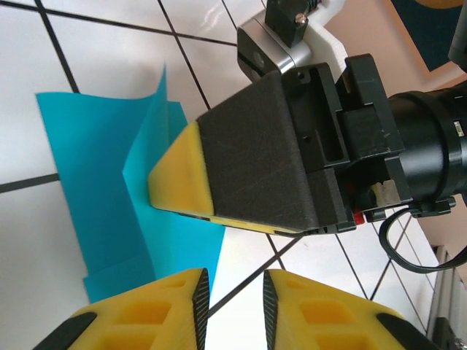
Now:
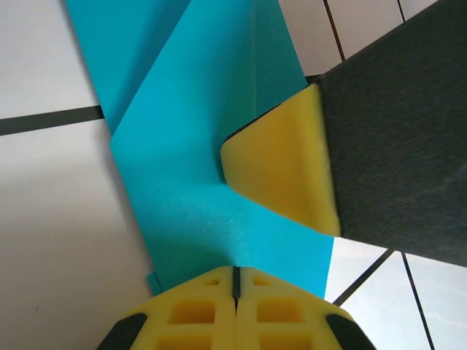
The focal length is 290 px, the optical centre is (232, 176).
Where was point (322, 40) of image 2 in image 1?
hidden
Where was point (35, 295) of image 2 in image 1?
out of view
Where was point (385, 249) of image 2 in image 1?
[264, 261]
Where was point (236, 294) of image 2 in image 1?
on the gripper
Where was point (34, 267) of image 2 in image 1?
out of view
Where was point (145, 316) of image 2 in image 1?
on the gripper
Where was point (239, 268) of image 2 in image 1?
on the gripper
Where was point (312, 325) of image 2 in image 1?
on the gripper
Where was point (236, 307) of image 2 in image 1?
on the gripper
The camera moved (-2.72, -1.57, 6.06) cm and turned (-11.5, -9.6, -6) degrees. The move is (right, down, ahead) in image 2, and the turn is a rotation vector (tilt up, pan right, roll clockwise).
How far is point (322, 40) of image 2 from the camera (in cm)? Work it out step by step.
Same point in image 1: hidden, so can't triangulate
Depth by eye ≈ 15.1 cm
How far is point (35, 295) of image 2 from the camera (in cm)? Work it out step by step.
Same point in image 1: out of view, so can't triangulate
Depth by eye ≈ 6.8 cm
